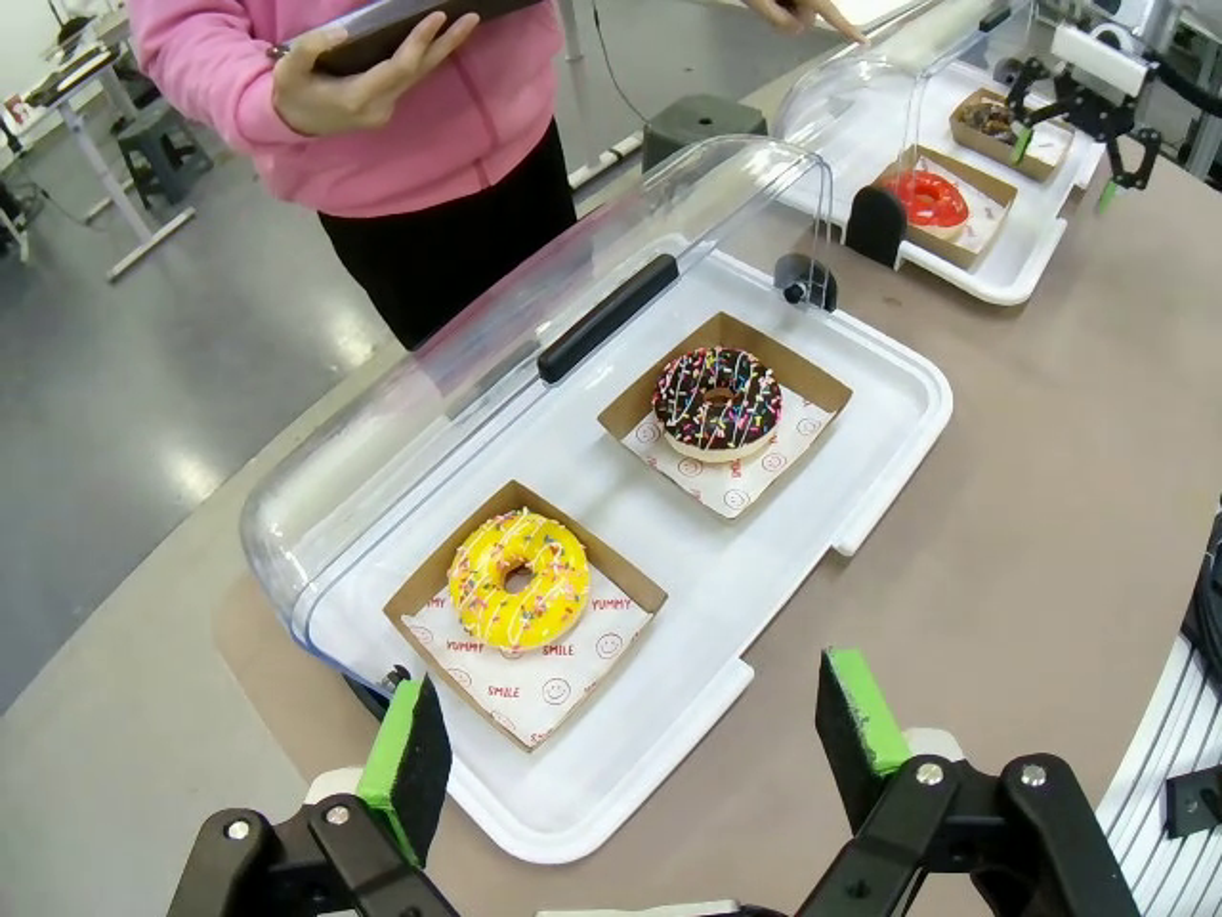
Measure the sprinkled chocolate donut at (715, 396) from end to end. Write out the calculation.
Physical size ≈ 9.0 cm
Edge pixels: (653, 404), (779, 404)
Size in the image = 779 - 653 = 126 px
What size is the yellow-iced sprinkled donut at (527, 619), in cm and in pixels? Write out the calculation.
Physical size ≈ 8.9 cm
Edge pixels: (489, 642), (550, 521)
Size in the image = √((550 - 489)² + (642 - 521)²) = 136 px
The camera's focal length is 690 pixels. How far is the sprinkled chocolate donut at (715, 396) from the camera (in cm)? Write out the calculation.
Depth = focal length × physical size / size in the image = 690 × 9.0 / 126 = 49.3 cm
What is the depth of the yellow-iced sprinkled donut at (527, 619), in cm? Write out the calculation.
Depth = focal length × physical size / size in the image = 690 × 8.9 / 136 = 45.2 cm
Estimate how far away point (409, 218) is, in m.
0.69
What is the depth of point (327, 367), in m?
1.87
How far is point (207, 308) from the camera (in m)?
2.11
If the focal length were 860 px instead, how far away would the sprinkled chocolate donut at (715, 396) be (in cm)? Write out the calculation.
Depth = focal length × physical size / size in the image = 860 × 9.0 / 126 = 61.4 cm
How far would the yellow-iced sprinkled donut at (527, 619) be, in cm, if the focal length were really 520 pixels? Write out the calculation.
Depth = focal length × physical size / size in the image = 520 × 8.9 / 136 = 34.0 cm
